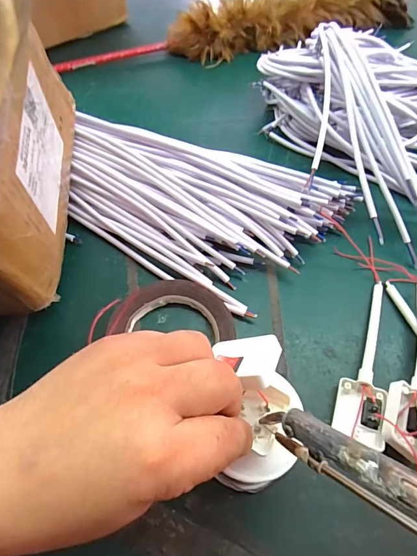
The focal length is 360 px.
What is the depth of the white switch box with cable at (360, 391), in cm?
31.3
